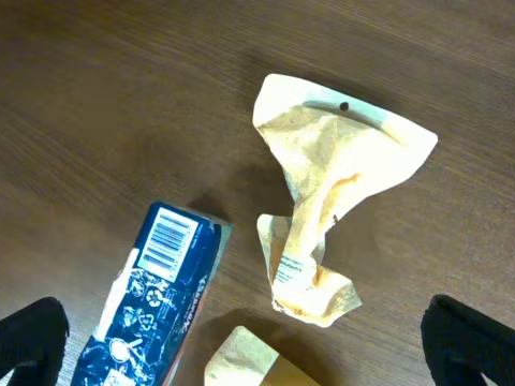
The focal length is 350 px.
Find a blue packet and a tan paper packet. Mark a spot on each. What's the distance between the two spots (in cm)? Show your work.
Blue packet: at (129, 357), depth ≈ 24.3 cm
Tan paper packet: at (346, 156), depth ≈ 26.6 cm
Offset across the image ≈ 21.4 cm
Depth offset = 26.6 - 24.3 = 2.3 cm
Total distance = √(offset across the image² + depth offset²) = √(21.4² + 2.3²) = 21.5 cm
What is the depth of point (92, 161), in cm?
33.9
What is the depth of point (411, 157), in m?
0.28
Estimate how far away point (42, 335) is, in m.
0.08
